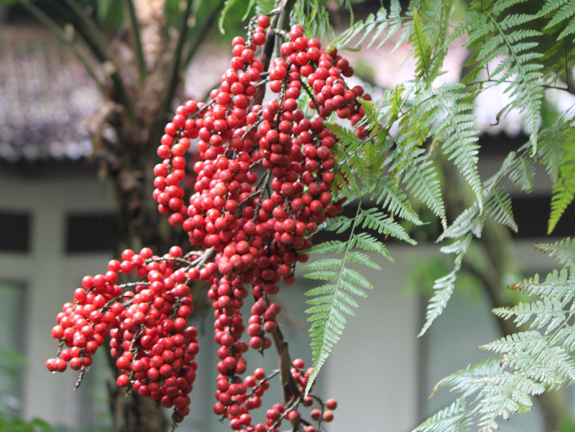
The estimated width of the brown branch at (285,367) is 0.8 centimeters.
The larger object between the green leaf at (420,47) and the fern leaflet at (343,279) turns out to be the fern leaflet.
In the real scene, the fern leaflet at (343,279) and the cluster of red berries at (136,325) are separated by 13.6 centimeters, point to point.
